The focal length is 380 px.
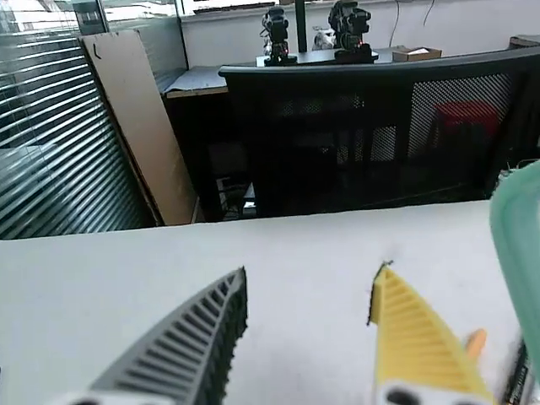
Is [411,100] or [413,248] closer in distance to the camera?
[413,248]

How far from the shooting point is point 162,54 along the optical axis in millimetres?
1559

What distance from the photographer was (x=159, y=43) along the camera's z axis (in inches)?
60.53

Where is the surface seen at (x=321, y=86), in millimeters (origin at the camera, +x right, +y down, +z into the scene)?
(70, -159, 524)

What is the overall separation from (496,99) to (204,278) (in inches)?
19.08

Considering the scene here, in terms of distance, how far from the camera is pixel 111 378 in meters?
0.082

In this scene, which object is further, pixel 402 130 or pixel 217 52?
pixel 217 52

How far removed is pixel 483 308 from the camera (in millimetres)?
353

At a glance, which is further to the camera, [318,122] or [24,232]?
[24,232]

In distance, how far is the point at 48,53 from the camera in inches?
34.76

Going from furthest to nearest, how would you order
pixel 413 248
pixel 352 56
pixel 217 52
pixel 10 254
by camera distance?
pixel 217 52 > pixel 352 56 > pixel 10 254 > pixel 413 248

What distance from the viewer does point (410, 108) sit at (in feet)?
1.840

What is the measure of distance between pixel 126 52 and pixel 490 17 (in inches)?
68.41

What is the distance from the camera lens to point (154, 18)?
1.511 m

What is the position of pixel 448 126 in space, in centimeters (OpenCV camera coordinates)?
(27.7, -11.7, 59.7)

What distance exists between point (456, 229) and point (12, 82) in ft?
2.778

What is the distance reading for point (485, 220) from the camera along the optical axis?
0.479 metres

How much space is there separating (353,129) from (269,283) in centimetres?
30.4

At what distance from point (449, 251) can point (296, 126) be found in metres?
0.293

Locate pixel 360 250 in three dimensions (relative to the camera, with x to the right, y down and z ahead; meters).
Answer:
(0.107, 0.057, 0.452)

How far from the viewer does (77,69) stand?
38.35 inches

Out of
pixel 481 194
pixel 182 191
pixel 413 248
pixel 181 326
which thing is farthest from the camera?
pixel 182 191

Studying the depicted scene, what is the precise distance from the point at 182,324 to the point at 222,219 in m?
1.749
